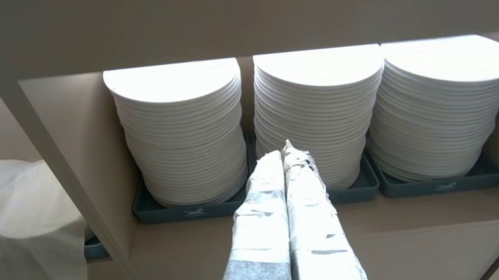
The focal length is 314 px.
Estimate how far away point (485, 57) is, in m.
0.564
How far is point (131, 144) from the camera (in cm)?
58.6
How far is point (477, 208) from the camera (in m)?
0.640
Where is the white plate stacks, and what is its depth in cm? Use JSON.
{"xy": [319, 110], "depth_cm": 52.6}
